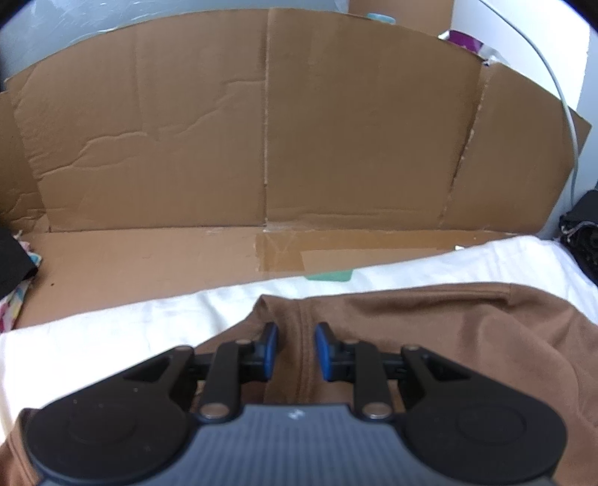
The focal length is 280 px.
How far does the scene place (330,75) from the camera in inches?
7.54

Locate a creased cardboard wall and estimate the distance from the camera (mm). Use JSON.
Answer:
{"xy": [262, 131], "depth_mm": 223}

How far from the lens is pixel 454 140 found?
0.23 meters

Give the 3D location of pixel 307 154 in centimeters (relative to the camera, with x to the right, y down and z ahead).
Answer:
(0.9, -10.0, 24.0)

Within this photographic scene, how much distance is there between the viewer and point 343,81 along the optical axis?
195mm

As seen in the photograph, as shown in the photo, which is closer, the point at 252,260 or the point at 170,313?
the point at 170,313

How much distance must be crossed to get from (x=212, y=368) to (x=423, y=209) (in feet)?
0.93

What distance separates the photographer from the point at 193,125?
212 millimetres

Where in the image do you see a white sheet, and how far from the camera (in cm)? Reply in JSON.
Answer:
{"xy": [112, 337], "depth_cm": 15.5}

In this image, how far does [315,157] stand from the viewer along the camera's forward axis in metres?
0.24

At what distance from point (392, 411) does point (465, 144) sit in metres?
0.28

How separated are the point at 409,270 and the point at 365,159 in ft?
0.37

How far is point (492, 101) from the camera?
0.19 meters

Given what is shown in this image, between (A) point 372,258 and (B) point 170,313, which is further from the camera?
(A) point 372,258

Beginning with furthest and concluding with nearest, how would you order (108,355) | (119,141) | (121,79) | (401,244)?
(401,244), (119,141), (121,79), (108,355)

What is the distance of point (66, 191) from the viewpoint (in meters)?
0.23

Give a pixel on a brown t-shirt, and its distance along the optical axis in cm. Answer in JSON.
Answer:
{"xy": [430, 329], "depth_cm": 16.8}

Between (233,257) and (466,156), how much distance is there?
264 mm

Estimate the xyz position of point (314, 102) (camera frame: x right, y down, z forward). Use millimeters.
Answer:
(14, -138, 208)

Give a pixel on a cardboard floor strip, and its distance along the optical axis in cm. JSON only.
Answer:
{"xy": [150, 269], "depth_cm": 23.2}

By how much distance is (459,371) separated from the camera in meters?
0.07
